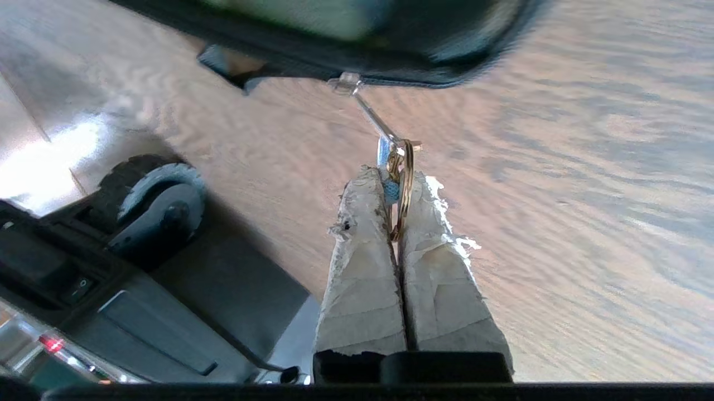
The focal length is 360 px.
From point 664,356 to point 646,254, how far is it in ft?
0.512

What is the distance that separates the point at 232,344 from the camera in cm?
39.8

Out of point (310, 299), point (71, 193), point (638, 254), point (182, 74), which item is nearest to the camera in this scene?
point (638, 254)

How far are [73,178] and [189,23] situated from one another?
638mm

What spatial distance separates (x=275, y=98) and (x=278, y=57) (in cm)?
5.8

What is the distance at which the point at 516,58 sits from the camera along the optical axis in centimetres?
24.7

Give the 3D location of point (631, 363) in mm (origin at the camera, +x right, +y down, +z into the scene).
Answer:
(309, 184, 402)

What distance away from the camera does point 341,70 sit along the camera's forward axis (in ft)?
0.971

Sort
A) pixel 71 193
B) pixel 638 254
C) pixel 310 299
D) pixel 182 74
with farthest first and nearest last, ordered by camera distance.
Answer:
pixel 71 193 > pixel 310 299 > pixel 182 74 > pixel 638 254

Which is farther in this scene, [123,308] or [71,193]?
[71,193]

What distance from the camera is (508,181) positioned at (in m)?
0.314

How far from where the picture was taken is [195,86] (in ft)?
1.334

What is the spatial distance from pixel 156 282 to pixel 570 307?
0.438 metres

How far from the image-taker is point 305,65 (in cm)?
30.9

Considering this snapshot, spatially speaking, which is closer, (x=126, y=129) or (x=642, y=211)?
(x=642, y=211)

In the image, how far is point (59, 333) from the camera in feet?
1.036

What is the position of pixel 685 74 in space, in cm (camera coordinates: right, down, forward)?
(19.7, -7.7, 21.4)

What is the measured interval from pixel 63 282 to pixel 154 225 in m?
0.123

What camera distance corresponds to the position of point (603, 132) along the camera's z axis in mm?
254

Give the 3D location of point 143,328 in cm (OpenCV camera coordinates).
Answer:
(-21.0, 12.4, 34.8)

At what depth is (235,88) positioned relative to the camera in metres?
0.382

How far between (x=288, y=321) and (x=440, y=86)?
0.359m
